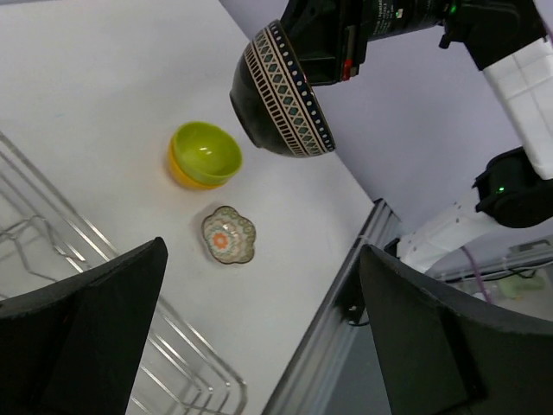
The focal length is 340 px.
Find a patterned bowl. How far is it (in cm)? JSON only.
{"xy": [275, 105], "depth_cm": 23.7}
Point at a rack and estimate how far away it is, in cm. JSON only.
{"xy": [48, 244], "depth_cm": 41.3}
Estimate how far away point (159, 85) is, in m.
0.611
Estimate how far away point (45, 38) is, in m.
0.509
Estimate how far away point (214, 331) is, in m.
0.506
